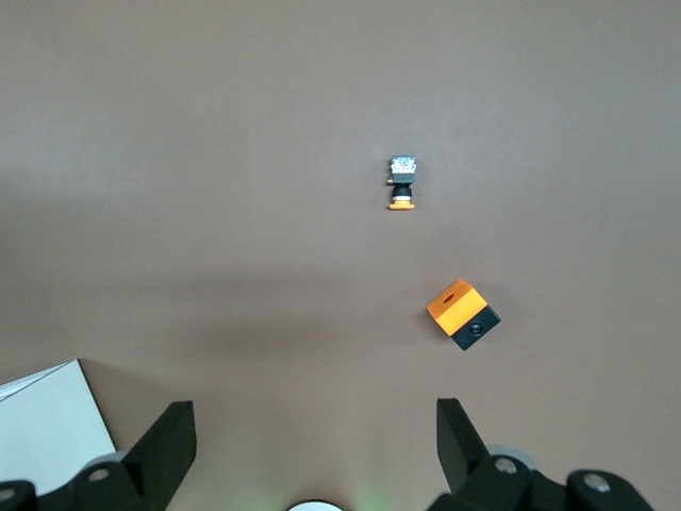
[request] depth of the surface at (553, 55)
[reply] 606 mm.
[request] I'd like the distance from the camera to the surface at (630, 339).
[reply] 662 mm.
[request] Estimate the camera's range to the surface at (320, 299).
[reply] 664 mm.
[request] How far into the scene is the surface at (19, 301), counting from the camera?
[reply] 673 mm.
